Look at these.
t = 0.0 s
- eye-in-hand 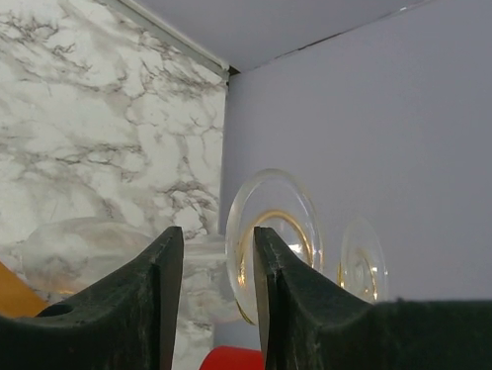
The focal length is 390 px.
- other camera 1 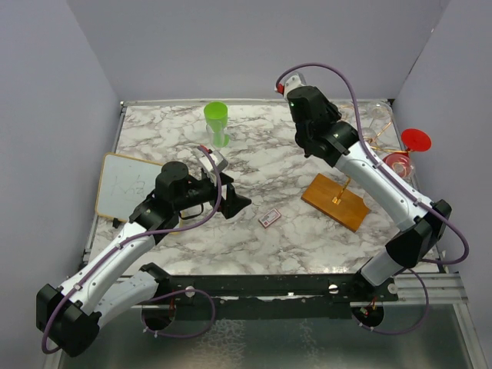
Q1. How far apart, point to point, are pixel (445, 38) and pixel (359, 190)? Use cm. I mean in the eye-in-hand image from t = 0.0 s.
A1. roughly 23.7 centimeters

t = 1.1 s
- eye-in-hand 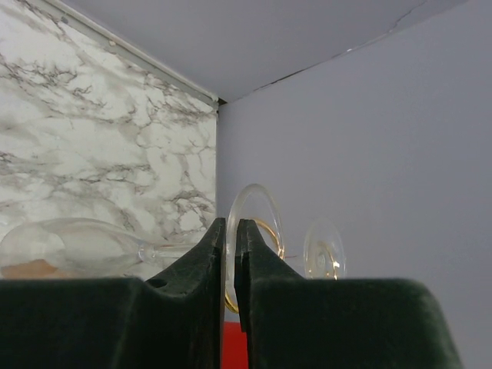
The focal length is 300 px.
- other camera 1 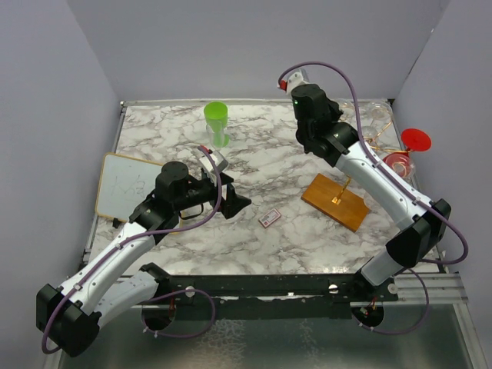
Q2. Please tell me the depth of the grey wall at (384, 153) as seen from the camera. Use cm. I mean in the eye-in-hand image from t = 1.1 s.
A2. roughly 51.1 centimeters

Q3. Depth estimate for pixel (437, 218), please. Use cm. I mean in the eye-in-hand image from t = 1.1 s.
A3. roughly 44.5 centimeters

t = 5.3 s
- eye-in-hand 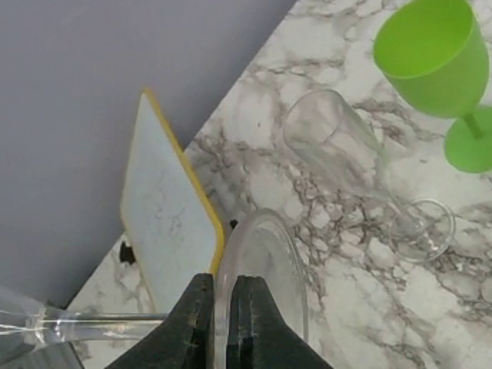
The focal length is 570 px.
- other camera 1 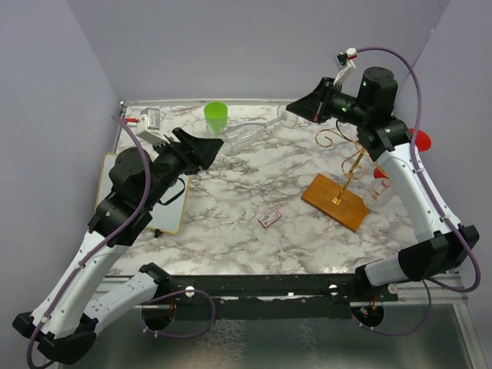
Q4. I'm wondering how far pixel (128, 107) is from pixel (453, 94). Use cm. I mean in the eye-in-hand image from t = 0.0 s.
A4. roughly 43.6 centimeters

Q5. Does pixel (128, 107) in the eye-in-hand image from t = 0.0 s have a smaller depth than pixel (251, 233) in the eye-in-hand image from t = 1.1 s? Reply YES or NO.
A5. NO

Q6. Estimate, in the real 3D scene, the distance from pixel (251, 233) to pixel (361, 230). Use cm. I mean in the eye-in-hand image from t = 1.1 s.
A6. roughly 44.0 centimeters

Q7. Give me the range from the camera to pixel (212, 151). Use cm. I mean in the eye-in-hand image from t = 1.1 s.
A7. roughly 67.7 centimeters

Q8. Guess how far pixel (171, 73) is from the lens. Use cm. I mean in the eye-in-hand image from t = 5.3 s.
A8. roughly 83.9 centimeters

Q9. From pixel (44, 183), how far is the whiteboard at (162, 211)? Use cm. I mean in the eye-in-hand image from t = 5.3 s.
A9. roughly 23.1 centimeters

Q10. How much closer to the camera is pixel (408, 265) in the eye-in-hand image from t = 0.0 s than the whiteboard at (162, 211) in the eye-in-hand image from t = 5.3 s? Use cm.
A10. 16.2 centimeters

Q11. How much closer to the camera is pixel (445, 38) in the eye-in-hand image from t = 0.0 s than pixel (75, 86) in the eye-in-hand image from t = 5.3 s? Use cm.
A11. 23.4 centimeters

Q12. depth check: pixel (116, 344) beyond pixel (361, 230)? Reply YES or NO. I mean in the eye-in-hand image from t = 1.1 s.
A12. NO

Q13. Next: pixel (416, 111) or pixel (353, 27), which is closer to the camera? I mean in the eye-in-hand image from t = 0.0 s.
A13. pixel (416, 111)

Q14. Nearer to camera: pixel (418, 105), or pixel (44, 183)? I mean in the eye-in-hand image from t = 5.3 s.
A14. pixel (418, 105)

